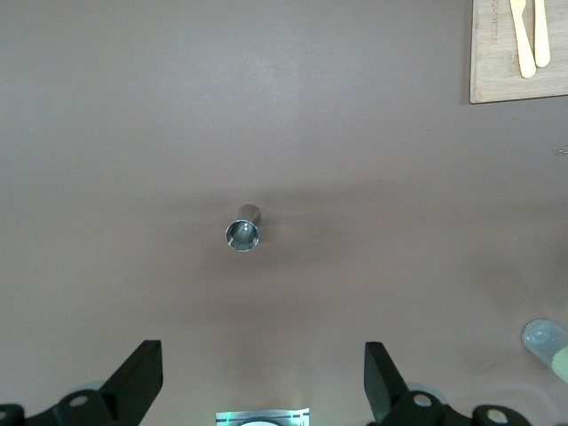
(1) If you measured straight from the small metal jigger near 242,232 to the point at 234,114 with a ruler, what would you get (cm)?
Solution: 19.6 cm
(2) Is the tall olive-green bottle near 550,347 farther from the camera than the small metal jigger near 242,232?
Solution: Yes
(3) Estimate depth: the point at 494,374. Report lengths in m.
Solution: 0.715 m
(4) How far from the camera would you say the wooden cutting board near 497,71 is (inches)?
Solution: 21.0 in
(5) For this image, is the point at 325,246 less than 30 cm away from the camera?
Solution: No
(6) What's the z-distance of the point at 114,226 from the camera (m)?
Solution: 0.603 m
